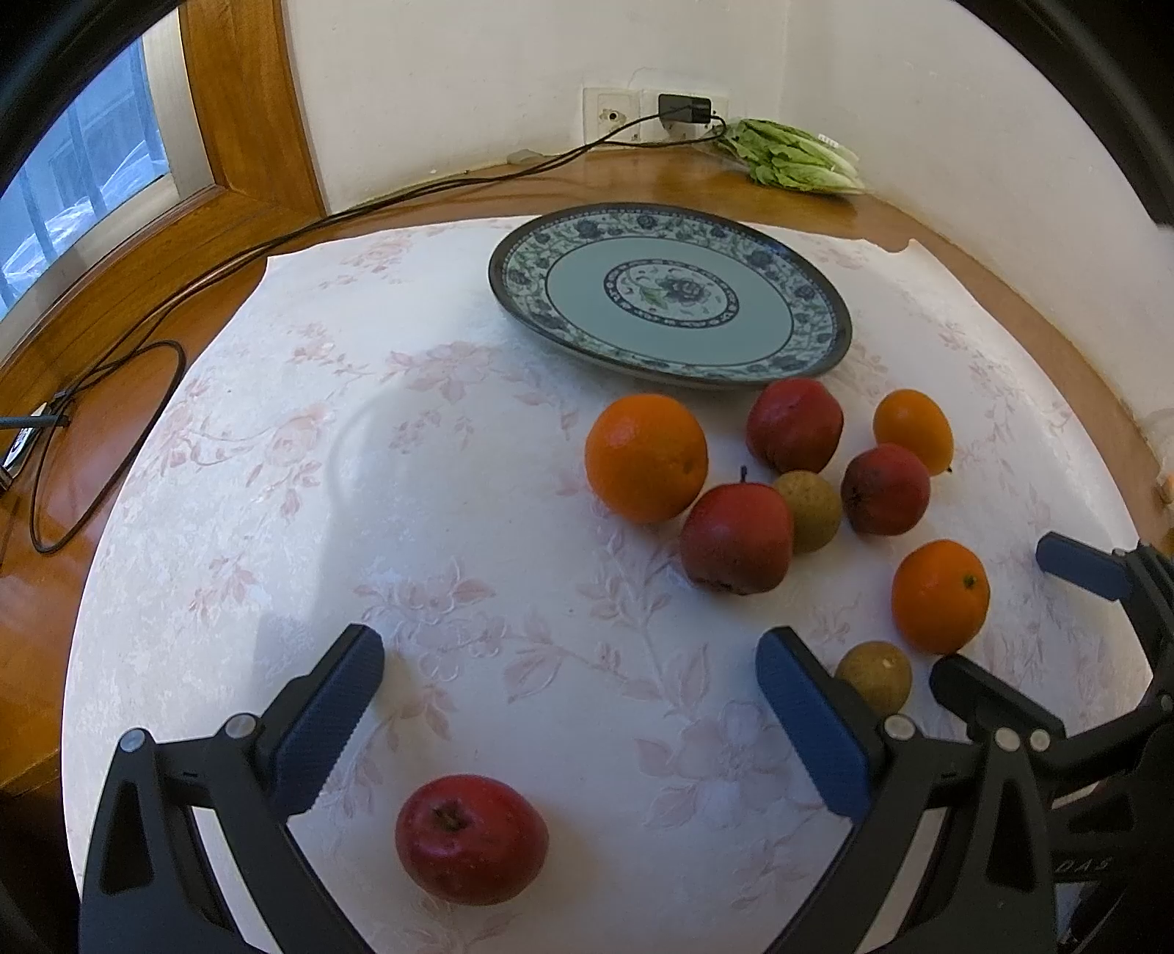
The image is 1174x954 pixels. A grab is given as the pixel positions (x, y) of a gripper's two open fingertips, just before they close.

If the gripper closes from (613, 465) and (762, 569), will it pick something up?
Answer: No

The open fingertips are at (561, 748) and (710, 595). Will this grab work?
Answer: No

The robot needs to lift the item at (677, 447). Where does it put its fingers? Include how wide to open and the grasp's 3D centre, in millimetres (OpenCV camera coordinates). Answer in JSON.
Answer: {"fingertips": [[625, 578], [733, 464]], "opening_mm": 53, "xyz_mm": [34, 4, 124]}

